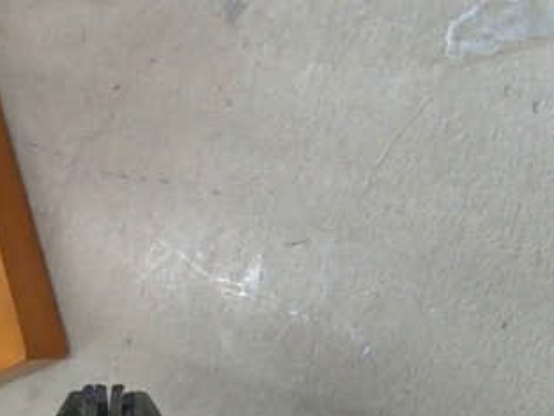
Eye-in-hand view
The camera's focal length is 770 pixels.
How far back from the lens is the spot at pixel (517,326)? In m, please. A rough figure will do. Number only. 0.17
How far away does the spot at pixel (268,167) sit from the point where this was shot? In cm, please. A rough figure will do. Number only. 19
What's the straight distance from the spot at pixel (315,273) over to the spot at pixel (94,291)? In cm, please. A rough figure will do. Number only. 6
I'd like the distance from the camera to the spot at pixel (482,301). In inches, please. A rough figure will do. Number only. 7
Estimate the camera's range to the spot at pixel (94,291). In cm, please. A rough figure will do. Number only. 20
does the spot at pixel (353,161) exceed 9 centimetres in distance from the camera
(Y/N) Y
